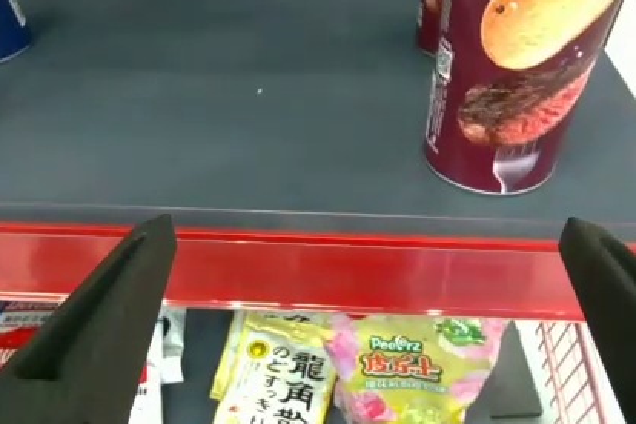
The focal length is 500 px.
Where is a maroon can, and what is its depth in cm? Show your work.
Position in the image: (512, 82)
Opposite edges: (435, 65), (584, 88)
Size in the image = sqrt((584 - 435)^2 + (88 - 65)^2) = 151 px
Real size: about 6.2 cm
Depth = focal length * real size / size in the image = 500 * 6.2 / 151 = 20.5 cm
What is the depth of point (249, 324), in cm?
65.2
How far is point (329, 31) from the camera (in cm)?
37.6
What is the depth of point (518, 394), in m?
1.104
